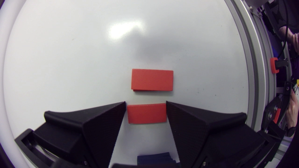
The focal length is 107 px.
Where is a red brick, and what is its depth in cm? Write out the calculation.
Pixel: (146, 113)
Edges: (127, 114), (166, 112)
Size in the image = √((166 - 127)² + (114 - 112)²) = 39 px
True size ≈ 4.3 cm
Depth = focal length × true size / size in the image = 107 × 4.3 / 39 = 11.8 cm
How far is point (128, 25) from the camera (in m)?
0.119
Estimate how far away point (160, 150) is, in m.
0.110
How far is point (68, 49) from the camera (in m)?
0.119
